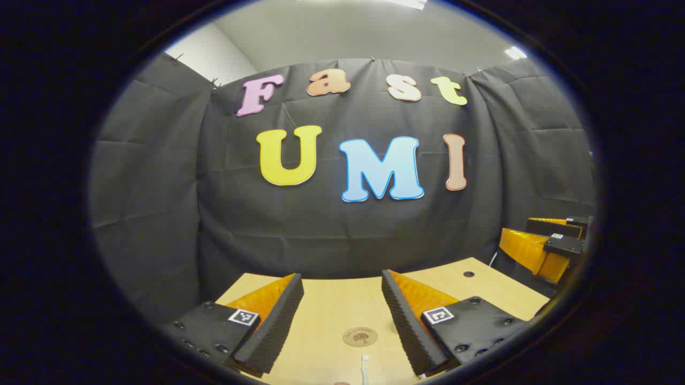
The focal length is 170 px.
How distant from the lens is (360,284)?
2.505ft

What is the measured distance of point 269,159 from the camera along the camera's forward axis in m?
1.013

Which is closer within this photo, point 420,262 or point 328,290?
point 328,290

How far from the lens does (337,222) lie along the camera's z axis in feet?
3.304

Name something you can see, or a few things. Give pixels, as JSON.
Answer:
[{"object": "coaster", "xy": [360, 337]}, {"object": "toothbrush", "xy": [363, 369]}]

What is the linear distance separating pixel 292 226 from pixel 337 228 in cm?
28.3

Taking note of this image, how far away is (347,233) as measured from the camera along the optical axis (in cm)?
100.5

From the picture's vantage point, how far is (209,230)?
40.13 inches

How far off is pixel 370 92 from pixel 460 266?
4.661 feet

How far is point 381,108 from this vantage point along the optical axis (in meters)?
0.994

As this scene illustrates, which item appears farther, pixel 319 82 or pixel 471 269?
pixel 319 82

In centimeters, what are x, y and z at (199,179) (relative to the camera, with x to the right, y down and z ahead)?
(-117.3, -13.7, 101.6)

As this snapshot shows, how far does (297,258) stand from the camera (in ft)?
3.308

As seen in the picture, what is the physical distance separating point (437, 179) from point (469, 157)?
14.20 inches

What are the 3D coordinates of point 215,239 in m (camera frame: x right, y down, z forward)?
(-1.000, 0.411, 1.019)

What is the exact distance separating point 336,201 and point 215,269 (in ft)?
4.153

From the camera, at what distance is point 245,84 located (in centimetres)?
100.5
